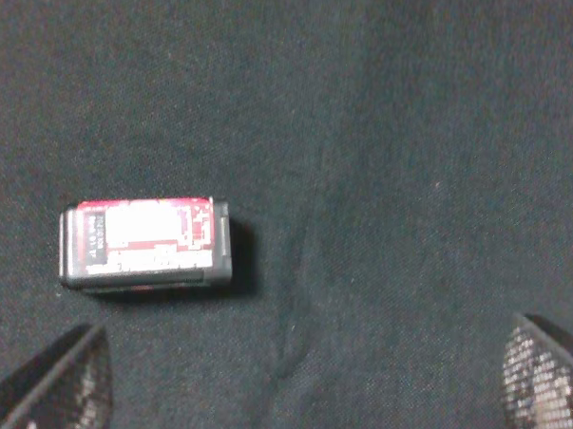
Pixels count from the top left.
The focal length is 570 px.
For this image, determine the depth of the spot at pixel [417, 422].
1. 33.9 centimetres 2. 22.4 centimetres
1
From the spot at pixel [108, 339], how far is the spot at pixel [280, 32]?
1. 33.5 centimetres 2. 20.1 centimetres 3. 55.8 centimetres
2
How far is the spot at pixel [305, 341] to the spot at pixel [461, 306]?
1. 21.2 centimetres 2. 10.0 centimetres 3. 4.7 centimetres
2
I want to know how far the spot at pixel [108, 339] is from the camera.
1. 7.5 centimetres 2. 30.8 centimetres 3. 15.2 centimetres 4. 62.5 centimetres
2
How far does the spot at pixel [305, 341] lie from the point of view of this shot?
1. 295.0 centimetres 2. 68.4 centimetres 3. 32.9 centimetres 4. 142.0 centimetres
3
